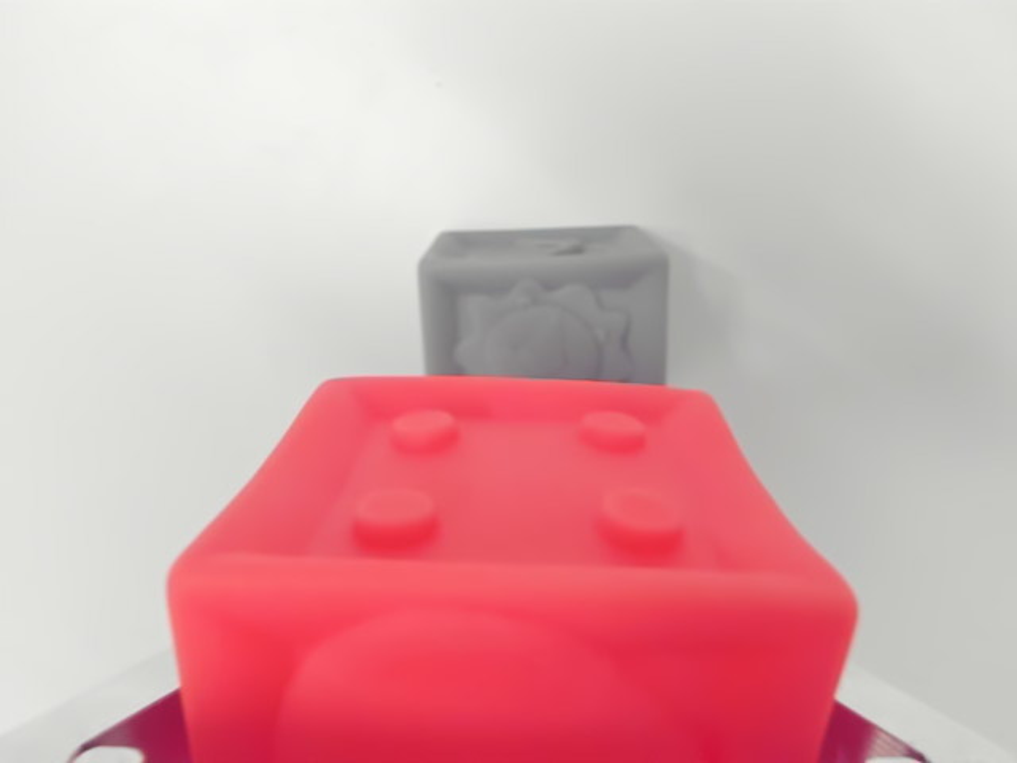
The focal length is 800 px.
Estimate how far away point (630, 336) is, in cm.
17.7
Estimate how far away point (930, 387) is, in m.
0.234
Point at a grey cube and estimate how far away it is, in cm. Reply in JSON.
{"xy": [552, 302], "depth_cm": 17.6}
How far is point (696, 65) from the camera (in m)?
0.209
